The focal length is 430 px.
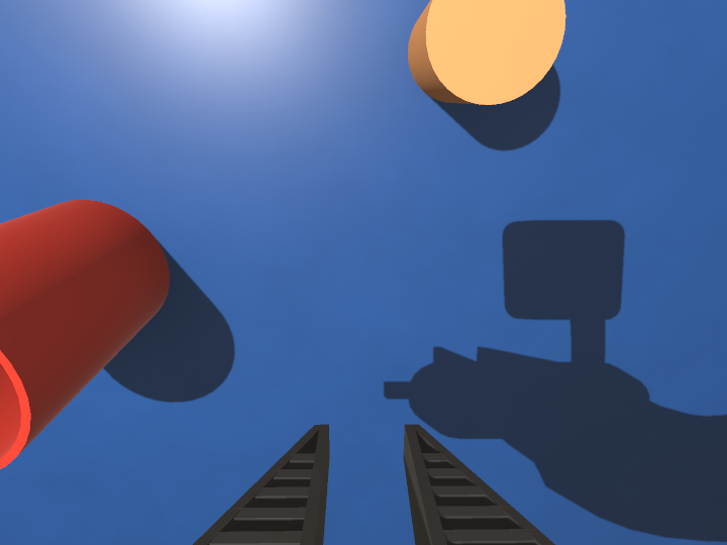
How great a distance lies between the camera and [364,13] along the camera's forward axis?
0.189 metres

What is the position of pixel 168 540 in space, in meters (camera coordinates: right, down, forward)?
(-0.142, 0.194, 0.314)

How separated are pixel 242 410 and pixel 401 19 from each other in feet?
0.759

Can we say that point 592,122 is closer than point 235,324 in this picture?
Yes

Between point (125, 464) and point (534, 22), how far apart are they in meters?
0.331

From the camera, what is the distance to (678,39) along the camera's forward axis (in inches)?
7.56

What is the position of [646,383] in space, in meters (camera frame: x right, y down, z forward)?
(0.170, 0.066, 0.260)

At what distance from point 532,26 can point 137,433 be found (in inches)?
11.90

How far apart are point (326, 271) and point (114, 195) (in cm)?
11.4

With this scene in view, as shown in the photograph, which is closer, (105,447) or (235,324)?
(235,324)

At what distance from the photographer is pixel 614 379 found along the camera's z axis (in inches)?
10.22

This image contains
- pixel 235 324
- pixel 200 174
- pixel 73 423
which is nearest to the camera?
pixel 200 174

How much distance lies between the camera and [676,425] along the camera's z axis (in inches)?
10.71

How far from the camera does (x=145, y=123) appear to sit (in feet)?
0.678

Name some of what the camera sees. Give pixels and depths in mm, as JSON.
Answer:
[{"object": "cylinder", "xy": [485, 47], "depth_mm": 137}]

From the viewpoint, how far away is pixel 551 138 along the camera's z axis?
0.208 meters

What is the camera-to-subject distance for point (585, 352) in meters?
0.253

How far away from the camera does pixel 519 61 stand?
13.8cm
